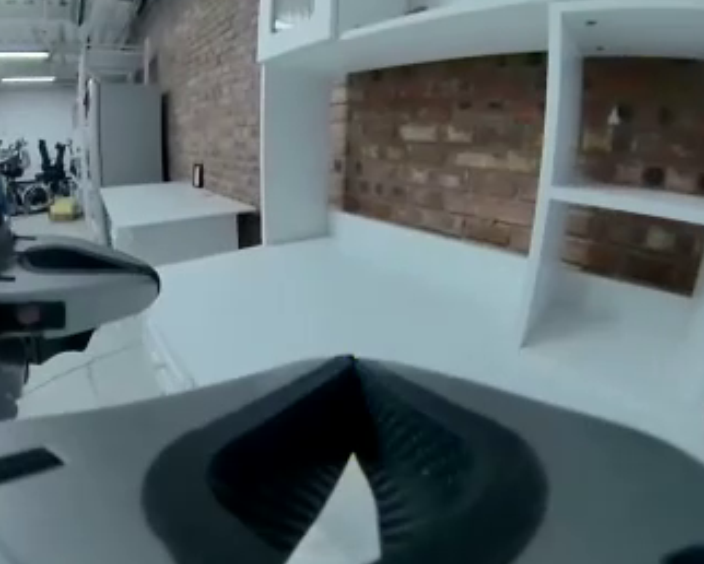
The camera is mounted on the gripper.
The depth of the spot at (108, 313) is 19 centimetres.
The spot at (381, 243) lies at roughly 92 centimetres from the camera.
The depth gap between the spot at (622, 291) and the farther spot at (298, 208) is 45 centimetres.
In this image, the depth of the spot at (318, 160) is roughly 97 centimetres.
The spot at (593, 136) appears at a camera distance of 53 centimetres.
The distance from the camera to the spot at (147, 182) is 235 centimetres.
